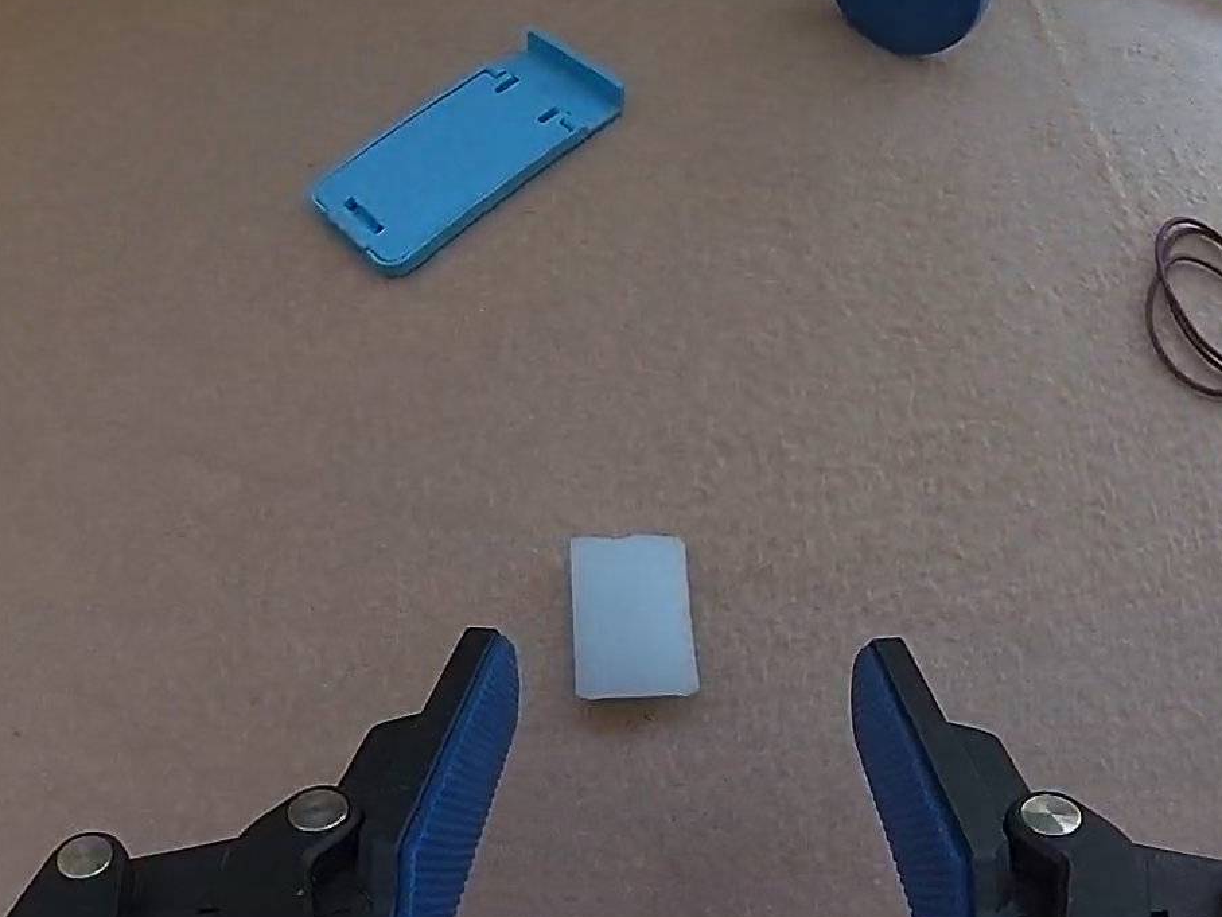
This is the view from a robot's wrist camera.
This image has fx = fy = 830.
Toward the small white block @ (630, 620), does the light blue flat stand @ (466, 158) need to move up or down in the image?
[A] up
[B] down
B

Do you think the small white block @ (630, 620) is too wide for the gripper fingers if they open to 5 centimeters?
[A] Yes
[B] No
B

